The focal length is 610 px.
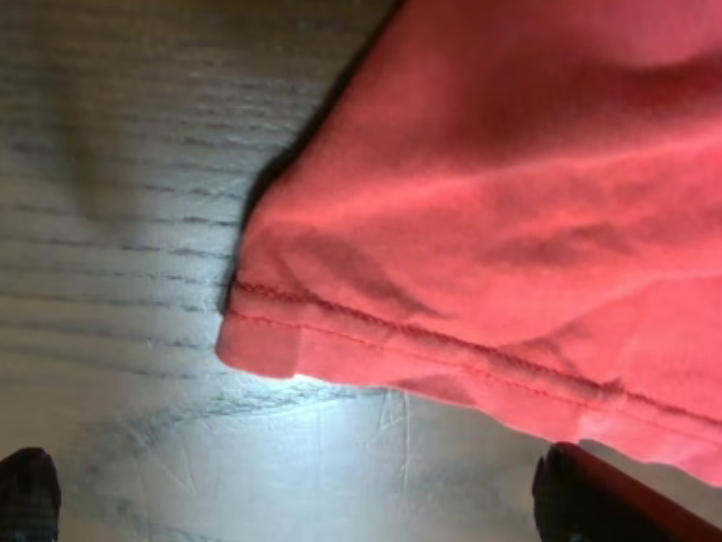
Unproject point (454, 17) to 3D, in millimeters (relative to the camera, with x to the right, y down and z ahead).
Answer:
(17, -48, 115)

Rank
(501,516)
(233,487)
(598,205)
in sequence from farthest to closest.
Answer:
1. (501,516)
2. (233,487)
3. (598,205)

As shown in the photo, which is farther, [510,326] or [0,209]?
[510,326]

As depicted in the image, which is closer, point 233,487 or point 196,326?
point 196,326

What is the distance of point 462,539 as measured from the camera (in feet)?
0.621

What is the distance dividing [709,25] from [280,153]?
0.087 metres

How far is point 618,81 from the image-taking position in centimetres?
12.4

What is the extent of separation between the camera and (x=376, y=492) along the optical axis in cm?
17.4

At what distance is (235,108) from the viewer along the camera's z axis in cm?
11.7

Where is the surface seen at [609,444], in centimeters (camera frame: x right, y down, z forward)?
(6.9, 4.8, 17.7)

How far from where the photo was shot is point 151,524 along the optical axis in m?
0.167

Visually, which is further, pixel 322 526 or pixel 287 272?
pixel 322 526

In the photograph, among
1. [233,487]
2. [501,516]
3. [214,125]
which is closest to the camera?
[214,125]

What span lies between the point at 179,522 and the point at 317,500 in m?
0.040

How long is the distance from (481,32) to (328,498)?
0.417 feet

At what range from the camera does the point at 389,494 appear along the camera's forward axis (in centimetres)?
17.5

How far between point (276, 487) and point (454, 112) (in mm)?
110

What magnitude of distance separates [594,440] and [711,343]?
1.56 inches

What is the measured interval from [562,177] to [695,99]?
0.095ft

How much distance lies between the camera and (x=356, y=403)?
0.515 ft

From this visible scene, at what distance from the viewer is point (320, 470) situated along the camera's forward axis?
167mm

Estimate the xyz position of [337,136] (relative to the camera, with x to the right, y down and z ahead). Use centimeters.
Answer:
(-0.5, -2.7, 12.0)

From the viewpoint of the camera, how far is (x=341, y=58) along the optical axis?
116 millimetres
